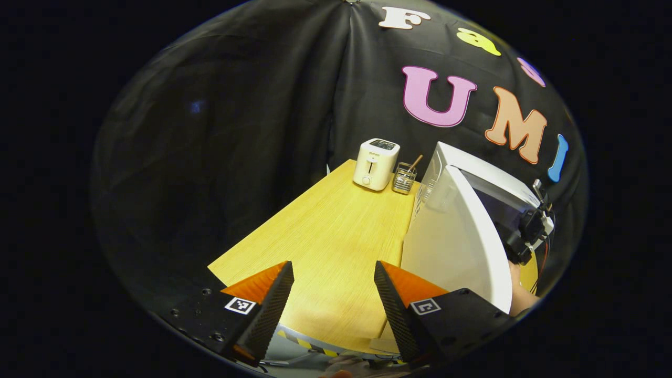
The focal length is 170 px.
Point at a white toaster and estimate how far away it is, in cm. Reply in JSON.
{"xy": [379, 151], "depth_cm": 51.2}
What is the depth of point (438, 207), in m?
0.251
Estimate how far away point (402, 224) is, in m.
0.454
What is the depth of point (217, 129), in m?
0.323
